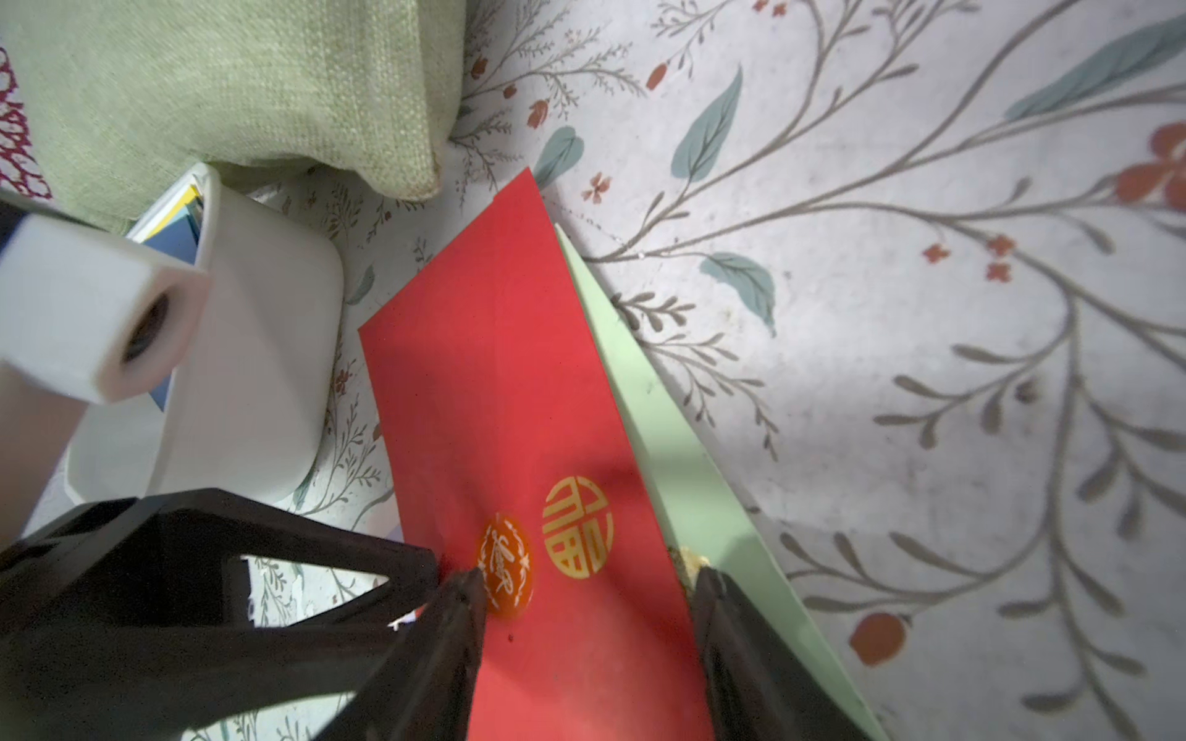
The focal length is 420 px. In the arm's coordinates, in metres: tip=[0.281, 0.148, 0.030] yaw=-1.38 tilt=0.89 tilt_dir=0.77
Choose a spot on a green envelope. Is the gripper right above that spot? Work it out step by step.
Green envelope: at (706, 523)
Spot straight below the gripper: (627, 583)
Gap right in the image ≈ 0.021 m
Gap up in the image ≈ 0.015 m
Image right, in the arm's axes = (cos(yaw), sin(yaw)) = (cos(-1.38), sin(-1.38)) = (0.190, -0.982)
Image up, in the arm's axes = (-sin(yaw), cos(yaw)) = (0.982, 0.190)
Move = gap right × image right + gap up × image up = 0.021 × (0.190, -0.982) + 0.015 × (0.982, 0.190) = (0.019, -0.018) m
Goal = tip + move = (0.281, 0.148) + (0.019, -0.018) = (0.300, 0.130) m
Length of the move = √(0.019² + (-0.018)²) = 0.026 m
Lined up (within 0.02 m)? 0.026 ≥ 0.02, so no
